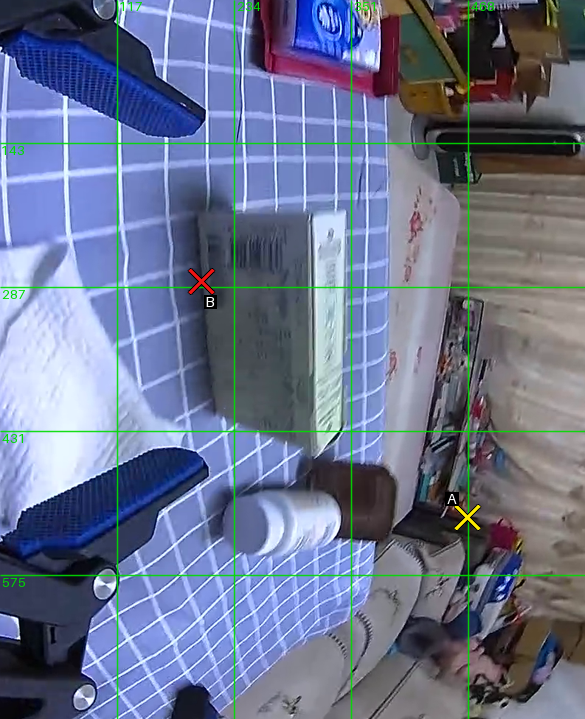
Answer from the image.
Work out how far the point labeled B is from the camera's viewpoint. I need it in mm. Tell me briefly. Roughly 230mm.
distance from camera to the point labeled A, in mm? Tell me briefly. Around 2553mm.
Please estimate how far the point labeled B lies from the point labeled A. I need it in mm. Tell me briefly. Looks like 2775mm.
